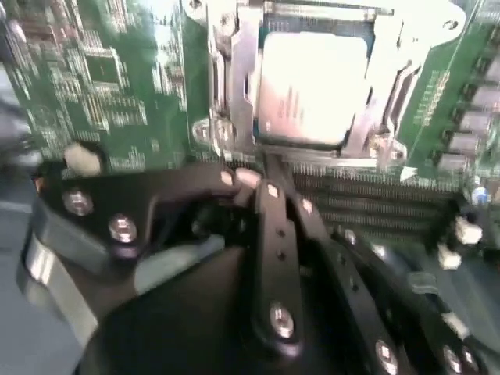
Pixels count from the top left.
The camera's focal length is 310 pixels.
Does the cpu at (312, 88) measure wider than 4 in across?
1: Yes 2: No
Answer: 2
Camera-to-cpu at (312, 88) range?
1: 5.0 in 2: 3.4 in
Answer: 1
